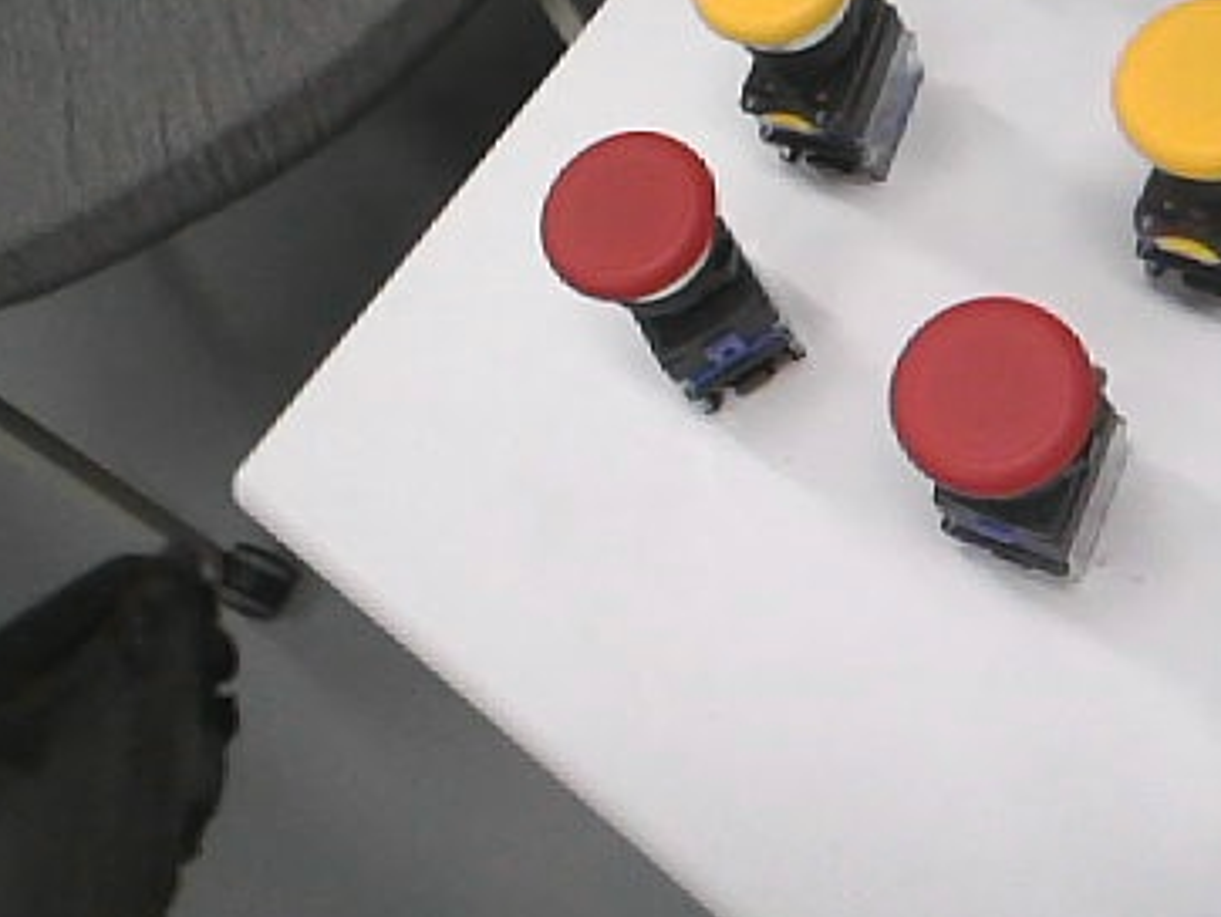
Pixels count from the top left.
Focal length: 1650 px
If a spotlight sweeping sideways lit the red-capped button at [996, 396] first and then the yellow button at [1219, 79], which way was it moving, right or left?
Right
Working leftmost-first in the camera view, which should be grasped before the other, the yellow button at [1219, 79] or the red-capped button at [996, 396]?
The red-capped button
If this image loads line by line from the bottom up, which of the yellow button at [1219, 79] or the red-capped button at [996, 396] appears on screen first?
The red-capped button
